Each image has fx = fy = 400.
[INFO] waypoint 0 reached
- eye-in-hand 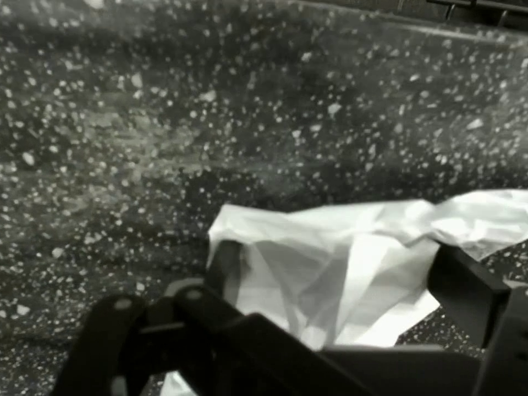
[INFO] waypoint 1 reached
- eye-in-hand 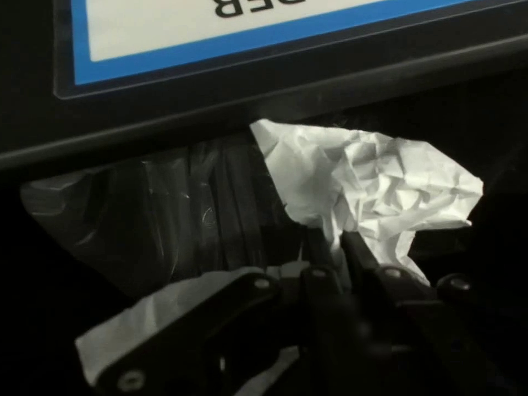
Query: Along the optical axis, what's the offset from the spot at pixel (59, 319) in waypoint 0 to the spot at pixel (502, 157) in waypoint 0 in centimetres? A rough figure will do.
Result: Roughly -3cm
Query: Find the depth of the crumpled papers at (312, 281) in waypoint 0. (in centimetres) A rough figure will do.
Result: Roughly 15cm
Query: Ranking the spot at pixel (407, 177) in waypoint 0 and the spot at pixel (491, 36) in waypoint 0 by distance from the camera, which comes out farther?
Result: The spot at pixel (407, 177) in waypoint 0
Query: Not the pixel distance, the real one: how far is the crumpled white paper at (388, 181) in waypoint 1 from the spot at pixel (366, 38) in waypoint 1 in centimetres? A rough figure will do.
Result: Roughly 6cm
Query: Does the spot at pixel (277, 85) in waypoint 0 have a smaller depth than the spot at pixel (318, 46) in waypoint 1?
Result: Yes
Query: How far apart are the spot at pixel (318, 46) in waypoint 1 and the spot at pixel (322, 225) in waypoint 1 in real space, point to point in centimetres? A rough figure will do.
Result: Roughly 7cm
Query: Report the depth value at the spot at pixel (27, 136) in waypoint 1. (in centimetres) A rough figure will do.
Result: Roughly 15cm
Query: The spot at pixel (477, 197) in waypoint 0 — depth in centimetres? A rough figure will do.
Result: Roughly 15cm
